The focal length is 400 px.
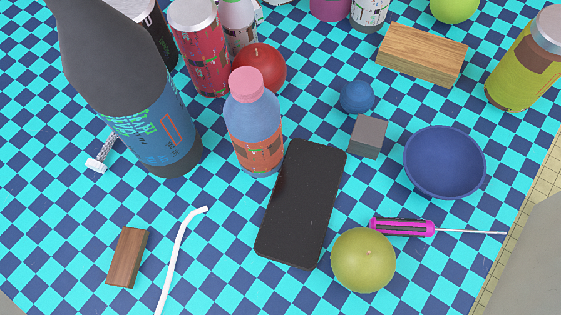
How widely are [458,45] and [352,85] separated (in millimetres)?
156

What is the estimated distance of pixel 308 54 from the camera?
1.817ft

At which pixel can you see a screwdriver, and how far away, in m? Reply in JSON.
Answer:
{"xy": [413, 227], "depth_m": 0.431}

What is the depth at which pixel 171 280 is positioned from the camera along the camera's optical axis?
1.426 ft

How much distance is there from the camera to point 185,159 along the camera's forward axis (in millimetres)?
462

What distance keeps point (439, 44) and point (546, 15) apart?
0.129 metres

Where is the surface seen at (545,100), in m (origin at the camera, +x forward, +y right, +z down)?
(0.510, 0.334, -0.072)

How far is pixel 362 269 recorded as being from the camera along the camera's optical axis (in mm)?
379

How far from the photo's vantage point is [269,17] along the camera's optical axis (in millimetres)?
583

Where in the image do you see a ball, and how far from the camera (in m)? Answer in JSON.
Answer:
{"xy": [357, 97], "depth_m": 0.477}

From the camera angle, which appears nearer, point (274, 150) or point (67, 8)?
point (67, 8)

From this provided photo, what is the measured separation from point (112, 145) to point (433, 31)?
1.490 ft

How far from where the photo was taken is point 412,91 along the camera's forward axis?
52.3 centimetres

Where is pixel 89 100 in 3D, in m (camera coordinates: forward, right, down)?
(0.332, -0.157, -0.047)

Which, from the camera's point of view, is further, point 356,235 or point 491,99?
point 491,99

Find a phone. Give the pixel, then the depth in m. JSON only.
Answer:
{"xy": [301, 204], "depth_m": 0.458}

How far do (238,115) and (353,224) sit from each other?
18.7 cm

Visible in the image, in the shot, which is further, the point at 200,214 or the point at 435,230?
the point at 200,214

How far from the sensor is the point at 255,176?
0.481m

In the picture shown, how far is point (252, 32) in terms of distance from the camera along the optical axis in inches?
19.85

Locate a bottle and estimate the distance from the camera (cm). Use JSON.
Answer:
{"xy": [253, 123], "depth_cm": 37.1}
